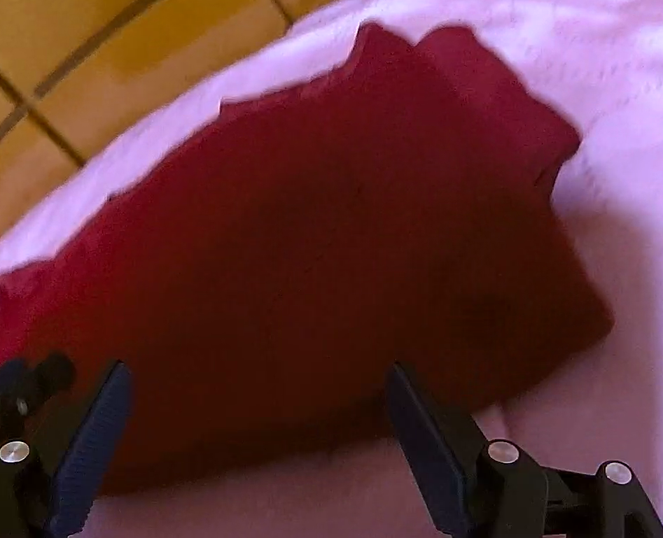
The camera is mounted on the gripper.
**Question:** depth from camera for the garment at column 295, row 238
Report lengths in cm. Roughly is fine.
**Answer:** 18

